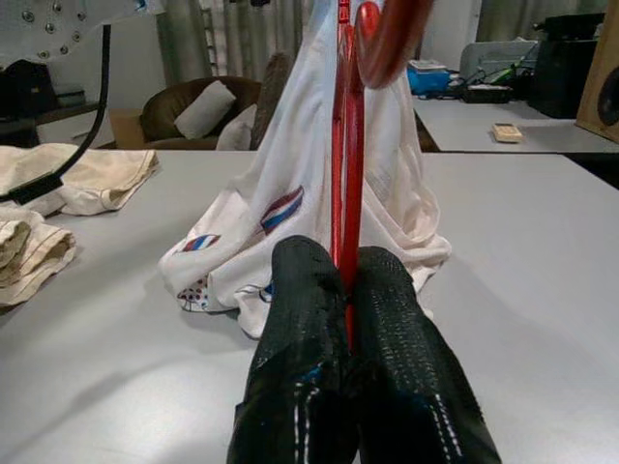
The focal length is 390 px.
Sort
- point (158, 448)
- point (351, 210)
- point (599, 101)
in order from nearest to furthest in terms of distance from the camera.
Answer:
point (351, 210) → point (158, 448) → point (599, 101)

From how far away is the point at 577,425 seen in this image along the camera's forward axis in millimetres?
230

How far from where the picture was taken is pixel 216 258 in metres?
0.333

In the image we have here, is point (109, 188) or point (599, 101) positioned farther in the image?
point (599, 101)

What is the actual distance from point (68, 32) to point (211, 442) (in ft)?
0.847

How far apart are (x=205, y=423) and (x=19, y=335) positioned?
0.639 feet

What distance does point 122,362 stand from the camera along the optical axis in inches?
11.36

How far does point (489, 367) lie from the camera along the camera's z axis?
271 mm

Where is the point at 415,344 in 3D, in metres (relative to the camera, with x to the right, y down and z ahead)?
(0.017, 0.018, 0.063)

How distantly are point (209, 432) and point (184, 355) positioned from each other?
0.234ft

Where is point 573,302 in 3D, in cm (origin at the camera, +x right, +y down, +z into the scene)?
(22.5, 6.1, 33.3)

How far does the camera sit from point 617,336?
294mm

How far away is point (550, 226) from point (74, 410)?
0.498 metres

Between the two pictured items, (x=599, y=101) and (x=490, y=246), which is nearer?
(x=490, y=246)

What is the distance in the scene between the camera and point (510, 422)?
0.233 meters

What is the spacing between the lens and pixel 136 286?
0.376 m

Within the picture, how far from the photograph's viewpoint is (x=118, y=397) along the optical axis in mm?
260

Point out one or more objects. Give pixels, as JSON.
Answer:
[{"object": "red bar", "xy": [347, 174]}]
